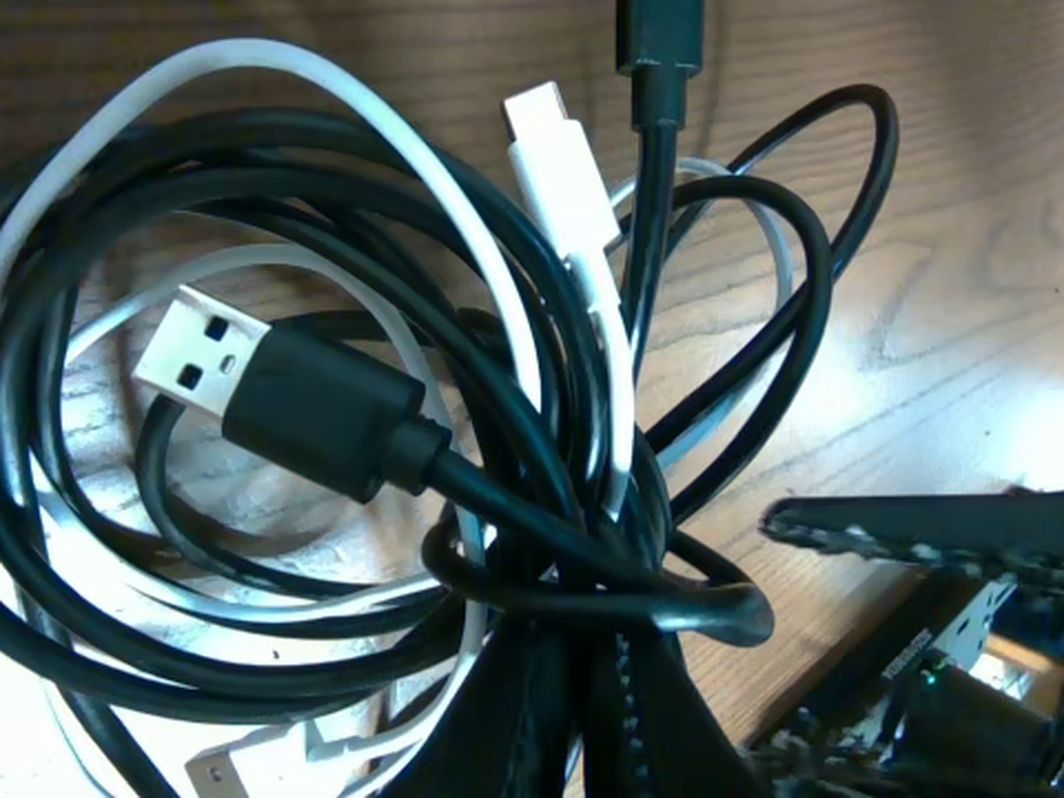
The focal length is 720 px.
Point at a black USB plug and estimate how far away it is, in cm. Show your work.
Location: (313, 406)
Edges: (266, 458), (324, 341)
Size in the image = √((324 - 266)² + (458 - 341)²) = 131 px
Real size ≈ 1.4 cm
Depth = focal length · real size / size in the image = 720 · 1.4 / 131 = 7.7 cm
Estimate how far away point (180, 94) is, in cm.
11.9
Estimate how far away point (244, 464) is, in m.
0.14
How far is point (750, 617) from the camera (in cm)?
8.7
